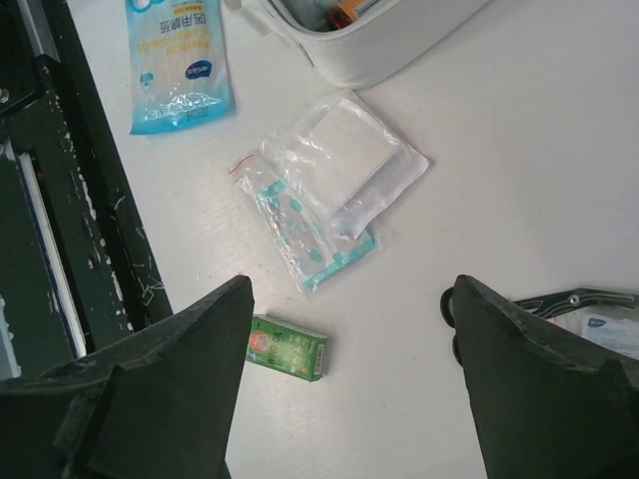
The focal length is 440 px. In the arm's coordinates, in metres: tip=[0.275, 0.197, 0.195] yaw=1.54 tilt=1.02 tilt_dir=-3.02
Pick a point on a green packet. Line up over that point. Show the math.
Green packet: pixel (285, 349)
Spot straight below the gripper: (412, 284)
Gap right in the picture ≈ -0.093 m
Gap up in the picture ≈ -0.047 m
Picture right, in the arm's axes = (cos(yaw), sin(yaw)) = (cos(1.54), sin(1.54)) = (0.031, 1.000)
Picture up, in the arm's axes = (-sin(yaw), cos(yaw)) = (-1.000, 0.031)
Move = gap right × picture right + gap up × picture up = -0.093 × (0.031, 1.000) + (-0.047) × (-1.000, 0.031) = (0.044, -0.094) m
Target = tip + move = (0.275, 0.197) + (0.044, -0.094) = (0.319, 0.103) m
Distance to move = √(0.044² + (-0.094)²) = 0.104 m
Lined up before the move (within 0.02 m)? 0.104 ≥ 0.02, so no
